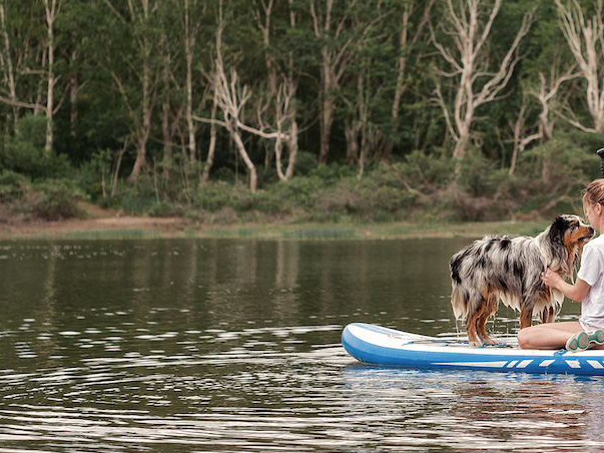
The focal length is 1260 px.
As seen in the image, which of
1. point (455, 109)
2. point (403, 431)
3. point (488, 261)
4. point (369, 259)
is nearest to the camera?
point (403, 431)

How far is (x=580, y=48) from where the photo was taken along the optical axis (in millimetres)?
58098

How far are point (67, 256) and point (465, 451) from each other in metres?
27.7

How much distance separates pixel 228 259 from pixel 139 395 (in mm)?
22246

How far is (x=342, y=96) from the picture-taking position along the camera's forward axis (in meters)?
61.5

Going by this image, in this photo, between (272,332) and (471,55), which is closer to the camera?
(272,332)

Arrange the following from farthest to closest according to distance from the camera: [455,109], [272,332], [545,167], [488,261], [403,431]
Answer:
1. [455,109]
2. [545,167]
3. [272,332]
4. [488,261]
5. [403,431]

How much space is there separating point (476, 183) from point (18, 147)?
64.4 ft

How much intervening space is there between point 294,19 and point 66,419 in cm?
5293

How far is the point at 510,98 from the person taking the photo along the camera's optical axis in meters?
64.2

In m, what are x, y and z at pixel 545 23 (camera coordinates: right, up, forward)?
(12.01, 10.04, 61.34)

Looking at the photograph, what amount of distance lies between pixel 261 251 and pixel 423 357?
25.1m

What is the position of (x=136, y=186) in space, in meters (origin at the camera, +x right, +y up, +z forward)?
(-6.95, 1.67, 54.01)

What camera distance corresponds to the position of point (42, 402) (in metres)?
10.5

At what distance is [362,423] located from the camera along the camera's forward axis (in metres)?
9.17

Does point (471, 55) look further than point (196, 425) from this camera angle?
Yes

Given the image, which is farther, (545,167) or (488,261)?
(545,167)

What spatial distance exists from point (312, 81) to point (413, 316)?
48035mm

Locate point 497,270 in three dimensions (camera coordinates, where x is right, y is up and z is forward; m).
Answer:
(1.86, -0.42, 11.88)

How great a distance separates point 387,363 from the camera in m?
12.4

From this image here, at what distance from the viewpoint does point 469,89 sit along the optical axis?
189 ft

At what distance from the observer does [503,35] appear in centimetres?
6484

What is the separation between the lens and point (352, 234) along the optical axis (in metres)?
46.0
